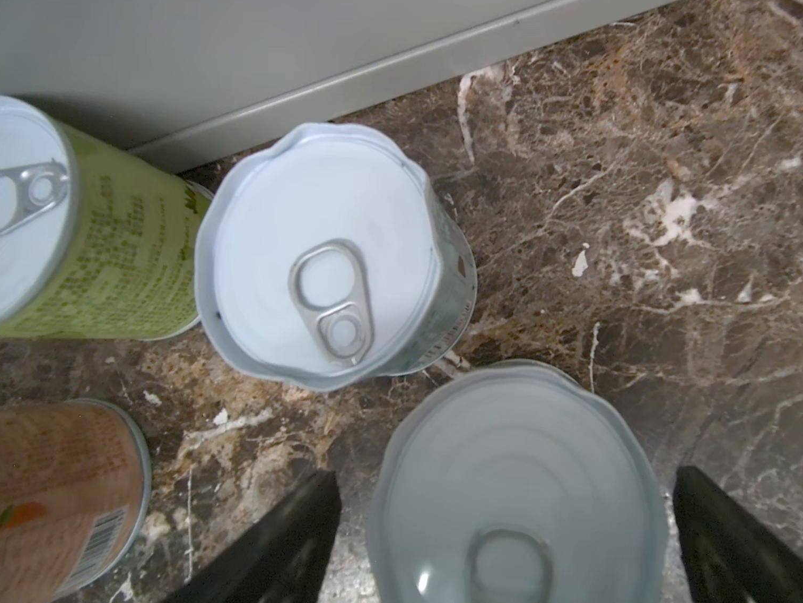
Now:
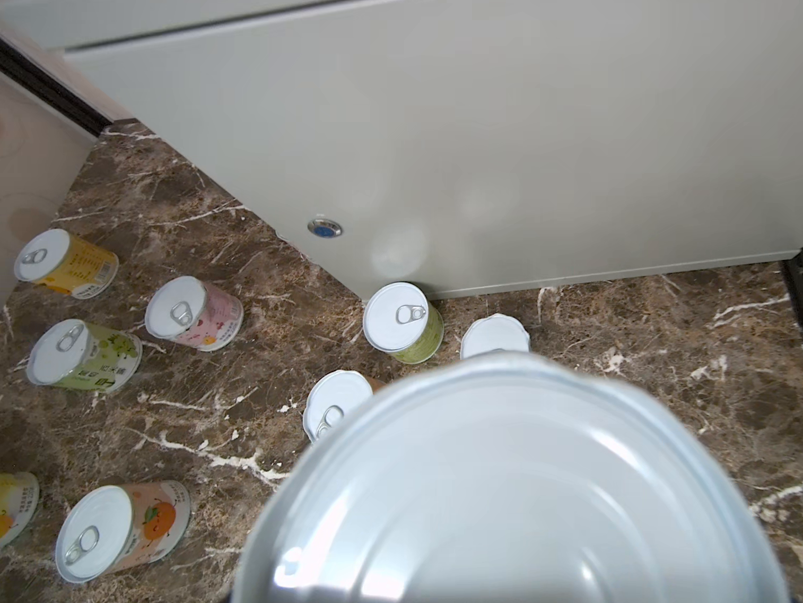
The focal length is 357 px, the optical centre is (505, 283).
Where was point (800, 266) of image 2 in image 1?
out of view
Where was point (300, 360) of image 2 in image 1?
out of view
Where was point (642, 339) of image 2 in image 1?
[734, 145]
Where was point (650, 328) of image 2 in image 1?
[750, 114]
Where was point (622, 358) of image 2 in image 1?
[695, 203]
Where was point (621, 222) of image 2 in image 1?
out of view
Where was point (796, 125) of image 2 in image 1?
out of view
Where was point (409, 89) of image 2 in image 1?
out of view
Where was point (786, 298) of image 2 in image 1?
out of view
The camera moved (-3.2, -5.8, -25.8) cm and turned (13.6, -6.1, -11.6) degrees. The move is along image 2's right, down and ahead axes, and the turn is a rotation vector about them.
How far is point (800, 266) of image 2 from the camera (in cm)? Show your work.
Same point in image 1: out of view, so can't triangulate
Depth ≈ 46.4 cm
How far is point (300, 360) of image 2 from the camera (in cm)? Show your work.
Same point in image 1: out of view, so can't triangulate
Depth ≈ 45.3 cm
